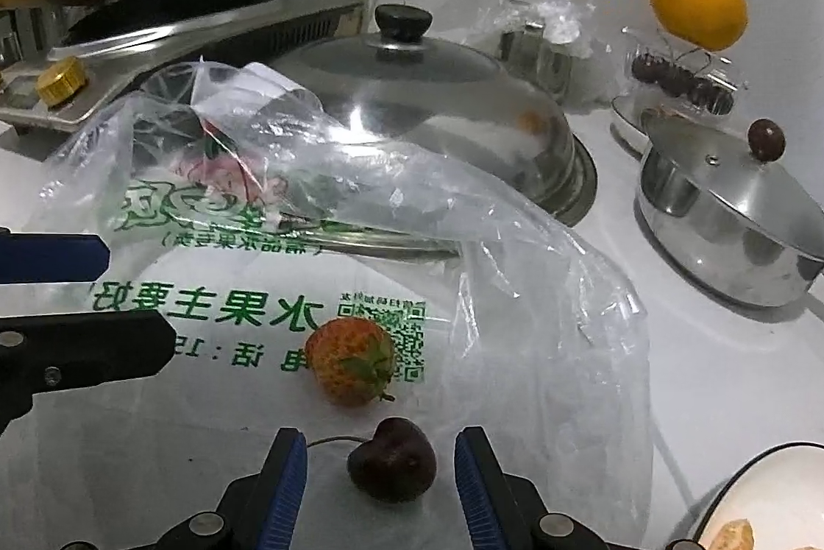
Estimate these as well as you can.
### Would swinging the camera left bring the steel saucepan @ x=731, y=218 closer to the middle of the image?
no

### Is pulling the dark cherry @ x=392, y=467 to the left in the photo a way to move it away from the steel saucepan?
yes

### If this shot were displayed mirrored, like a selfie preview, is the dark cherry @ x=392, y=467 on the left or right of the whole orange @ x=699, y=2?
right

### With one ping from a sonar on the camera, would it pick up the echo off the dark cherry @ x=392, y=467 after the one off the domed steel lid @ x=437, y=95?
no

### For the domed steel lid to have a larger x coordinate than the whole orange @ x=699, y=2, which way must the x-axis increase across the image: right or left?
left

